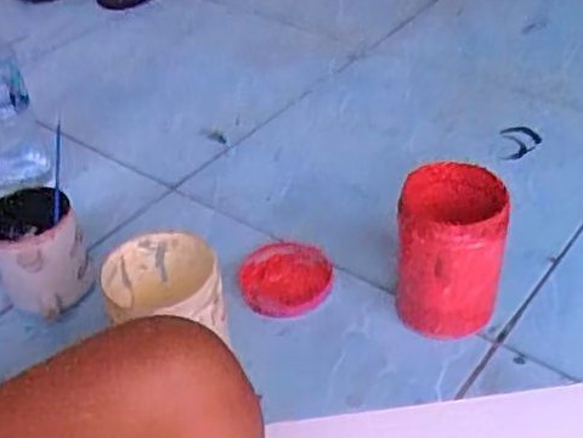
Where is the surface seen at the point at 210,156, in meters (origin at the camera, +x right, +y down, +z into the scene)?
(-0.098, -0.076, 0.914)

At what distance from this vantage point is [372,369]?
0.643 meters

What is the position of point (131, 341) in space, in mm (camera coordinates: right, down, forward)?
(-86, 66, 407)

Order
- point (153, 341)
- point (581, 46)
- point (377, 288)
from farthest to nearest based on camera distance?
point (581, 46) > point (377, 288) > point (153, 341)

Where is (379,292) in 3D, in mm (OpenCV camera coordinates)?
(83, 70, 712)

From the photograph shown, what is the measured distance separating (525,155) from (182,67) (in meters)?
0.470

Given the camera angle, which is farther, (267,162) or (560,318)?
(267,162)

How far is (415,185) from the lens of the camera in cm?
61.8

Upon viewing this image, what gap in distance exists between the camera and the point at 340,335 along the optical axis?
671mm

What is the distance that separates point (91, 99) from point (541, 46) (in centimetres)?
62.7

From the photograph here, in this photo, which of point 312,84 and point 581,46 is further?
point 581,46

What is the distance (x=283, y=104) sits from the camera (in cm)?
93.4

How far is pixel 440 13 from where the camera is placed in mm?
1086

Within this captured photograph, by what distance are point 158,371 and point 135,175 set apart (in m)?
0.533

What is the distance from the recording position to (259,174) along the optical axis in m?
0.848

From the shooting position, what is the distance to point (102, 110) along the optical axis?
100.5 cm

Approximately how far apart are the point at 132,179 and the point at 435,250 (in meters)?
0.432

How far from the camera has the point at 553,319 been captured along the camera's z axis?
0.652 metres

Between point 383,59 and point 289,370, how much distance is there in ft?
1.625

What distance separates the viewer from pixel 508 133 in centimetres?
88.3

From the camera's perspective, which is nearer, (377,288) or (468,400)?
(468,400)

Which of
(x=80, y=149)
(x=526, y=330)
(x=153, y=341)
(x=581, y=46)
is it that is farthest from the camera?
(x=581, y=46)

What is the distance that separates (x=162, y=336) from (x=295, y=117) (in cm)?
53.8
